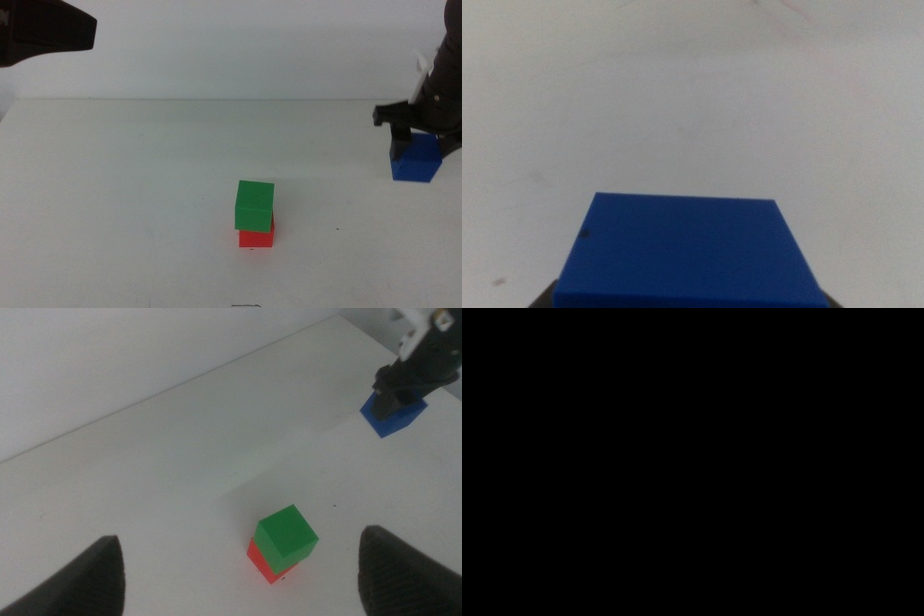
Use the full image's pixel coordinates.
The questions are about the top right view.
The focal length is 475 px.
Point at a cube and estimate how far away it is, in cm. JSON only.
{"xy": [688, 284], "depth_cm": 9.8}
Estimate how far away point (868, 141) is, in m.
0.232
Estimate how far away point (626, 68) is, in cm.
22.4
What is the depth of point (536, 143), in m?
0.233
